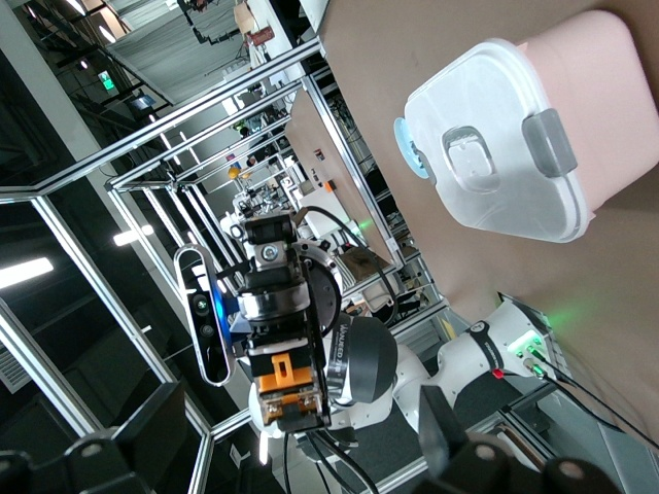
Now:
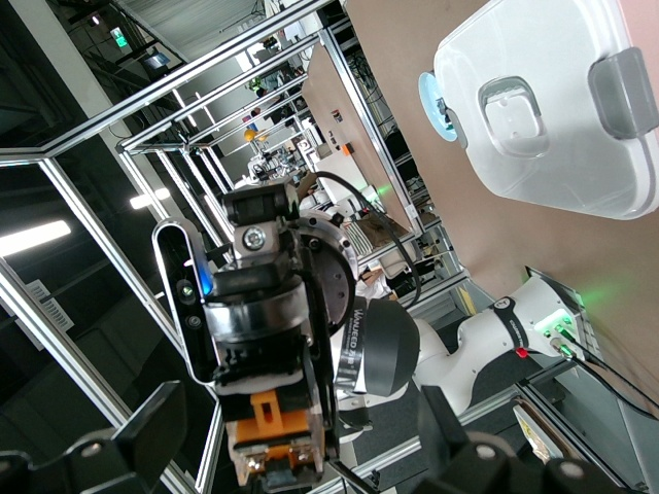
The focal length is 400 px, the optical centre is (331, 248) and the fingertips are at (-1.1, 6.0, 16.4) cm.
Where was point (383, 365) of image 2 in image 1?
[366, 373]
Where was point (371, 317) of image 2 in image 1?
[354, 330]
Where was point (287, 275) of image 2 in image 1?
[295, 276]
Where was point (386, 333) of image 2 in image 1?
[368, 343]
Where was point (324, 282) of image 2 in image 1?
[316, 293]
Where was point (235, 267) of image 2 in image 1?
[257, 270]
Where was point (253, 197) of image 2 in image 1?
[267, 223]
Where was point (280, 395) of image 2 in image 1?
[292, 355]
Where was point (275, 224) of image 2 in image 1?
[283, 243]
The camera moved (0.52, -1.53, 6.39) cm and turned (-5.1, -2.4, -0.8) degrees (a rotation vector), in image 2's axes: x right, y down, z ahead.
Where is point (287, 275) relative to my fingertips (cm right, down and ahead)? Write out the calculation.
In image 1: (295, 276)
Lens distortion: small
With the camera's turn undone = (295, 276) rotated by (5.1, 2.4, 0.8) degrees = (312, 240)
Disparity in y = 240 - 275 = -35 px
Pixels from centre = 240 - 248 = -8 px
Depth = (focal length · move down - pixels from centre · move ahead) / disparity = (400 · (-1.53) - (-8) · 6.39) / (-35) = (-612 - (-51.12)) / (-35) = -560.88 / (-35) = 16.0 cm
Right of the camera = (x - centre x) · depth / focal length = (287 - 331) · 16.0 / 400 = -1.8 cm
Down from the camera = (y - centre y) · depth / focal length = (275 - 248) · 16.0 / 400 = 1.1 cm
Offset = (right, down, depth) - fingertips = (-1.8, 1.1, 16.0) - (-1.1, 6.0, 16.4) = (-0.7, -4.9, -0.4) cm
Would the fingertips close on that exact spot? no
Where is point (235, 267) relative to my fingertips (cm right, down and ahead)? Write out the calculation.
In image 1: (257, 270)
Lens distortion: small
With the camera's turn undone = (257, 270) rotated by (5.1, 2.4, 0.8) degrees = (274, 233)
Disparity in x = 274 - 235 = 39 px
Pixels from centre = 274 - 331 = -57 px
Depth = (focal length · move right - pixels from centre · move ahead) / disparity = (400 · 0.52 - (-57) · 6.39) / 39 = (208 - (-364.23)) / 39 = 572.23 / 39 = 14.7 cm
Right of the camera = (x - centre x) · depth / focal length = (235 - 331) · 14.7 / 400 = -3.5 cm
Down from the camera = (y - centre y) · depth / focal length = (267 - 248) · 14.7 / 400 = 0.7 cm
Offset = (right, down, depth) - fingertips = (-3.5, 0.7, 14.7) - (-1.1, 6.0, 16.4) = (-2.4, -5.3, -1.7) cm
Would the fingertips close on that exact spot? no
